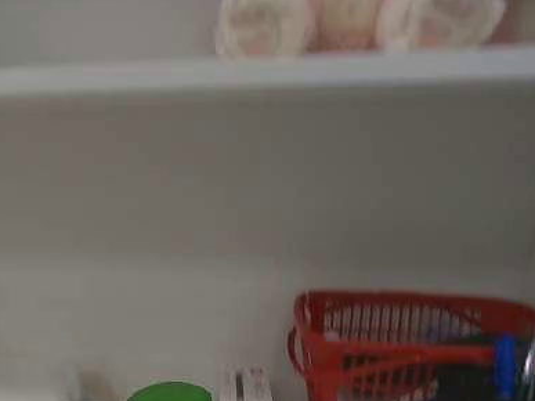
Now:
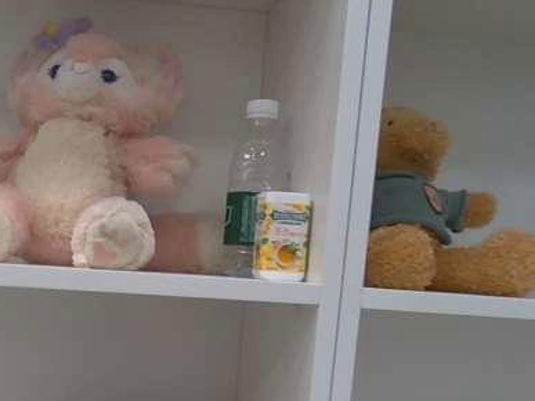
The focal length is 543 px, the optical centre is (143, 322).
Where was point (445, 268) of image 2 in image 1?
out of view
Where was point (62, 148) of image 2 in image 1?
out of view
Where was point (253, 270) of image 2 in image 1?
out of view
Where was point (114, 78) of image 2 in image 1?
out of view
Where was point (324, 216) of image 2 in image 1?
out of view
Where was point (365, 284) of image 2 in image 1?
out of view
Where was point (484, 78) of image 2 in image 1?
out of view
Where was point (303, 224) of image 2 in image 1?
out of view
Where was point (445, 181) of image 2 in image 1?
out of view
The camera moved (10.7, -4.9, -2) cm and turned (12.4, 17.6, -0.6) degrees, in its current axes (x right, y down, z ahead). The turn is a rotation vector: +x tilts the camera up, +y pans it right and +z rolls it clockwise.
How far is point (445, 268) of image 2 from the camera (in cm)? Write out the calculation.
Match in image 1: out of view, so can't triangulate
Depth ≈ 55.5 cm
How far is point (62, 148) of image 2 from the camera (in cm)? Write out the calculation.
Match in image 1: out of view, so can't triangulate
Depth ≈ 53.6 cm
